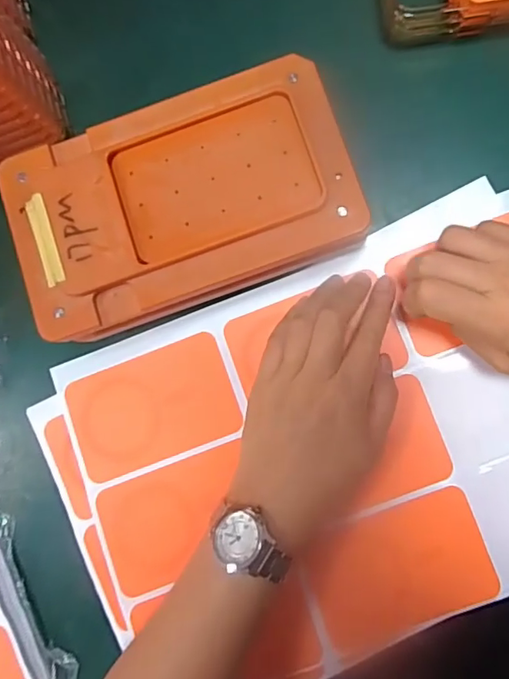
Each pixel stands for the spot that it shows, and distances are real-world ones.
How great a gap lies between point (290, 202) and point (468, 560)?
0.806ft

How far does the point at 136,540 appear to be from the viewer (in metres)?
0.364

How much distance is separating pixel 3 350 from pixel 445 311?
0.953 feet

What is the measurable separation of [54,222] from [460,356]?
25.9 centimetres

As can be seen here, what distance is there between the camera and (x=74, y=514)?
1.210 feet

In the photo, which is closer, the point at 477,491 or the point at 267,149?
the point at 267,149

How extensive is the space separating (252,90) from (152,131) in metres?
0.064

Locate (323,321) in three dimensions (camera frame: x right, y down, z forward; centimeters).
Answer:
(4.2, -1.2, 30.4)

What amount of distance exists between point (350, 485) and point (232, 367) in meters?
0.107

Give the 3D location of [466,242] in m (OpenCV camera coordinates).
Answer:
(0.121, -0.055, 0.275)

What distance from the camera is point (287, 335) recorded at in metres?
0.317

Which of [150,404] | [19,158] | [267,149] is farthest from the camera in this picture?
[150,404]

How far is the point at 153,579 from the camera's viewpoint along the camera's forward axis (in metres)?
0.360

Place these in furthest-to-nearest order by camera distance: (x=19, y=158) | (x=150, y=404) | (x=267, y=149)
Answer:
(x=150, y=404) > (x=19, y=158) > (x=267, y=149)

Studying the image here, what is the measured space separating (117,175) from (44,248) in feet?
0.190

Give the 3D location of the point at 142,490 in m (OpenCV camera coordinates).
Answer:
(-0.071, 0.097, 0.366)

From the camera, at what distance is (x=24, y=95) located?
1.073 feet

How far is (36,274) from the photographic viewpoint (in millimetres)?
308

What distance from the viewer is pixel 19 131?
0.334 metres

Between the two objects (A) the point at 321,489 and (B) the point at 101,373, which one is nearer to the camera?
(A) the point at 321,489

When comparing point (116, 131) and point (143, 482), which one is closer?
point (116, 131)

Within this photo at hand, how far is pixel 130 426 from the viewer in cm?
36.4

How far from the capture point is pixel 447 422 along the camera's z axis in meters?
0.325
